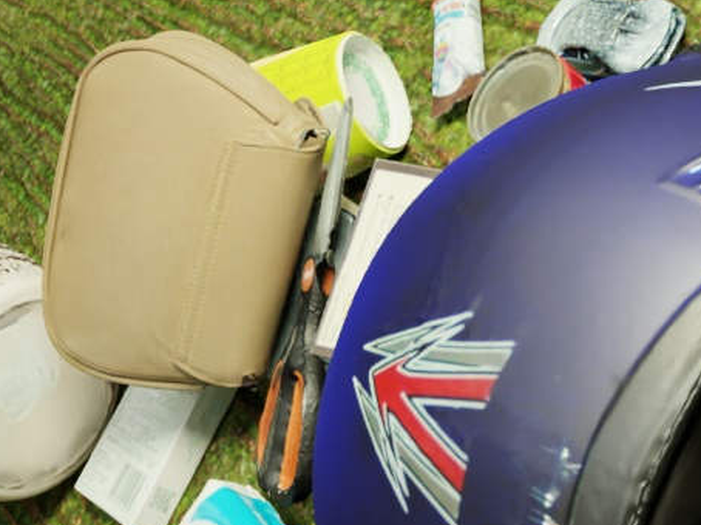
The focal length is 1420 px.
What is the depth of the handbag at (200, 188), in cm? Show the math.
Edge pixels: (182, 31), (182, 387)
Real span ≈ 20.7 cm
Span in pixels = 387 - 31 = 356 px
Depth = focal length · real span / span in pixels = 1420 · 20.7 / 356 = 82.6 cm
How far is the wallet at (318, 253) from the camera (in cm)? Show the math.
Edge pixels: (344, 183), (279, 369)
Real span ≈ 11.7 cm
Span in pixels = √((344 - 279)² + (369 - 183)²) = 197 px
Depth = focal length · real span / span in pixels = 1420 · 11.7 / 197 = 84.3 cm
